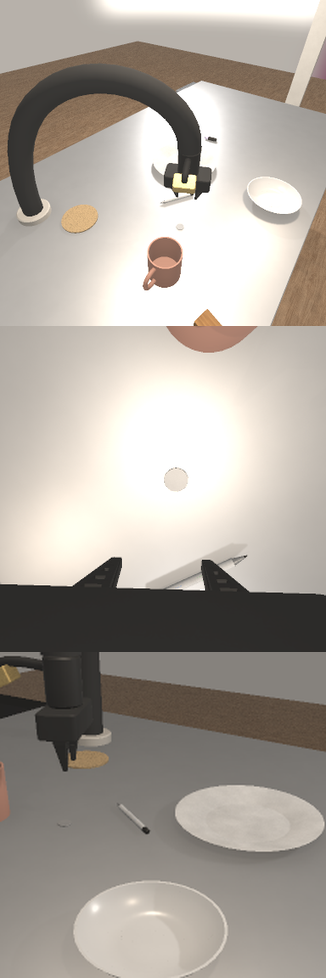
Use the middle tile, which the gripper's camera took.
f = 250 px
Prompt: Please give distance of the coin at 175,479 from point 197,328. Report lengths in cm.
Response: 11.1 cm

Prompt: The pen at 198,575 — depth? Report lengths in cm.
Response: 24.6 cm

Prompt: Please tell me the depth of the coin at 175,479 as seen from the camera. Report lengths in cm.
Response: 22.1 cm

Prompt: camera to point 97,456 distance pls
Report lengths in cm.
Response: 21.9 cm

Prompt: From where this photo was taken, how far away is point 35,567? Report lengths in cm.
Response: 25.8 cm

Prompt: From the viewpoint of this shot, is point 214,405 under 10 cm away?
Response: no

